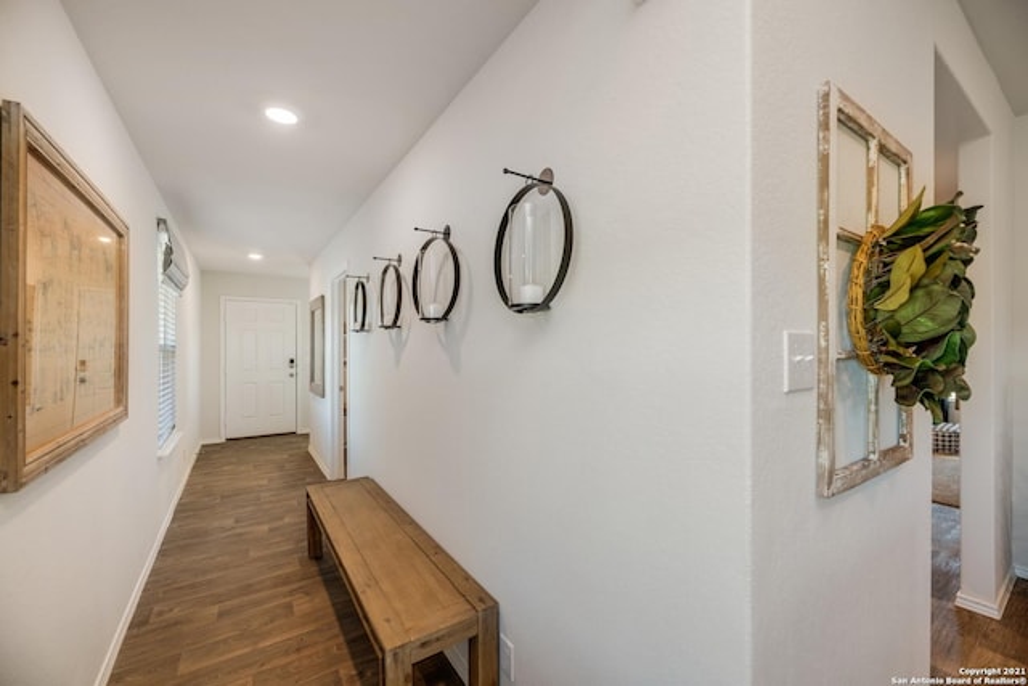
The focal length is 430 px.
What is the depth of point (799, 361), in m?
0.905
